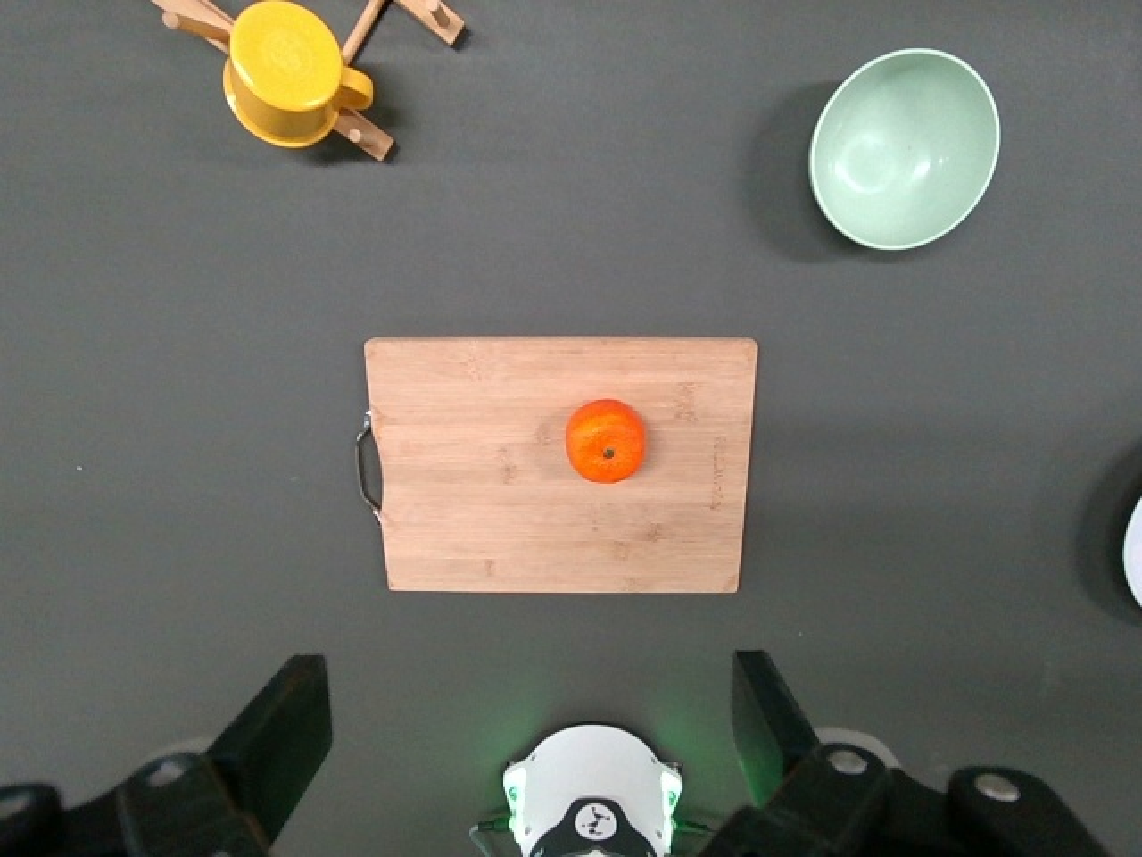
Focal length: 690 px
Would you mind estimating how wide the green bowl at column 905, row 138 is in inches?
Answer:
roughly 5.2 inches
What width must the gripper clear to close on the orange at column 604, row 429 in inches?
Answer:
roughly 2.4 inches
Depth-wise, which is further back, the wooden cutting board at column 486, row 507 or the green bowl at column 905, row 138?
Answer:
the wooden cutting board
I need the width of the wooden cutting board at column 486, row 507. Measure in inches.
Answer:
roughly 12.8 inches
